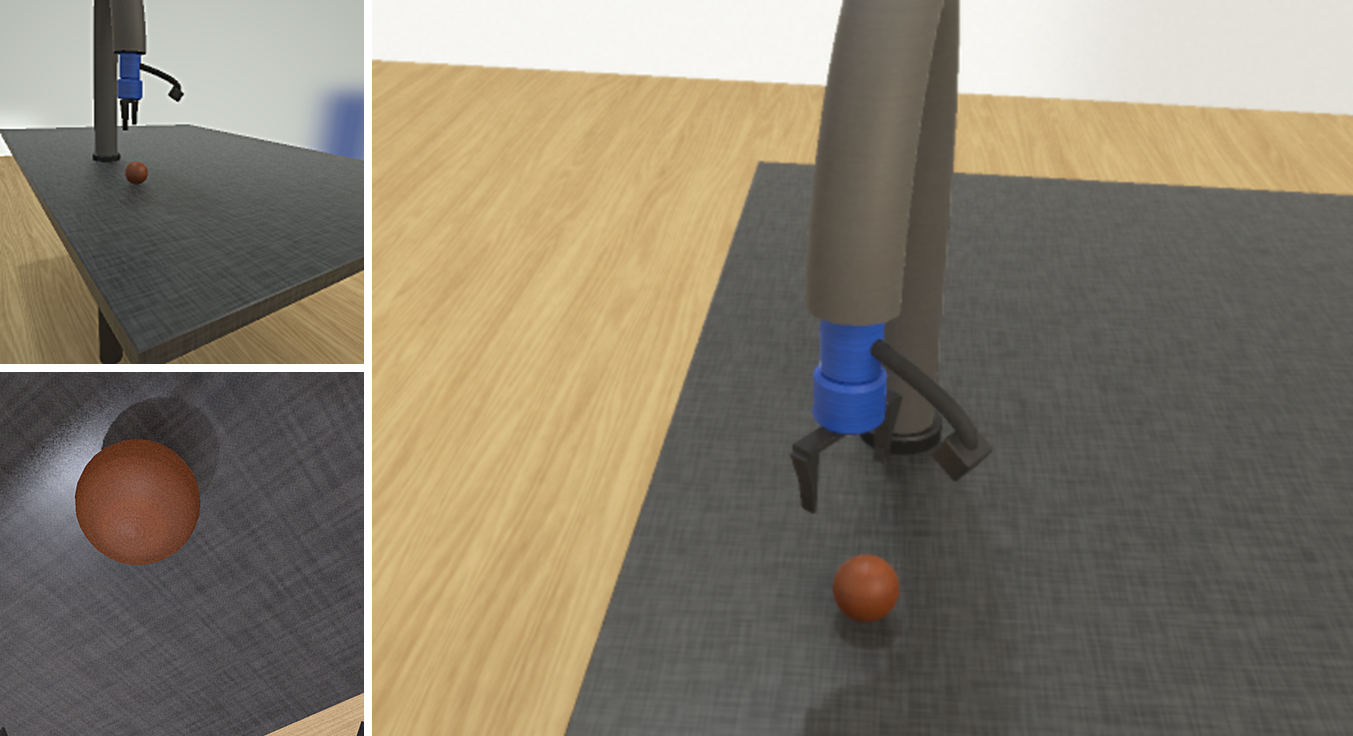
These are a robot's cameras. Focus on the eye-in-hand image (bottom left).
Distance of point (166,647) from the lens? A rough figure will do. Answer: approximately 29 centimeters
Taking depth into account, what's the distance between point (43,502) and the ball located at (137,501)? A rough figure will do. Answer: approximately 8 centimeters
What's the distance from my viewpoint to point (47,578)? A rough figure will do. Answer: approximately 26 centimeters
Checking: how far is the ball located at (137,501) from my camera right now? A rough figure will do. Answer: approximately 17 centimeters
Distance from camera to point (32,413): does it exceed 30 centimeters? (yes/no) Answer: no
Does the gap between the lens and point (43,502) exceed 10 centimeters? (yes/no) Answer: yes
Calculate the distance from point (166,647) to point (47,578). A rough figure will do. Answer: approximately 9 centimeters
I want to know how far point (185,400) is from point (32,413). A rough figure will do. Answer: approximately 7 centimeters
